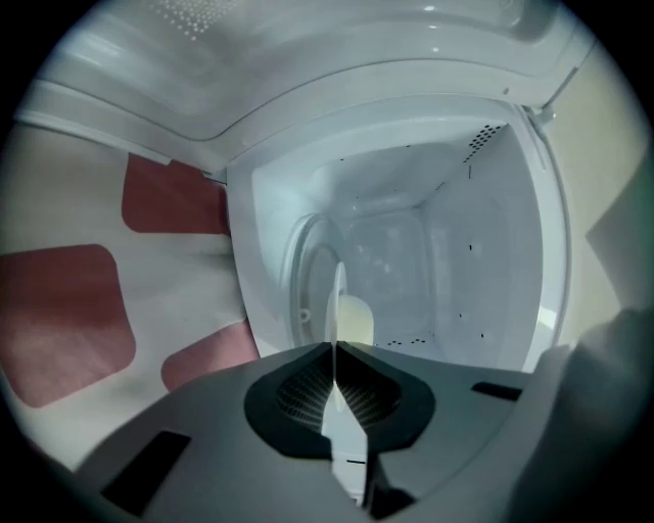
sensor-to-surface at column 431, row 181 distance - 0.162 m
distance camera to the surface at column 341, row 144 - 0.081 m
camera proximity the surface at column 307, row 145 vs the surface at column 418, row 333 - the surface at column 307, row 145
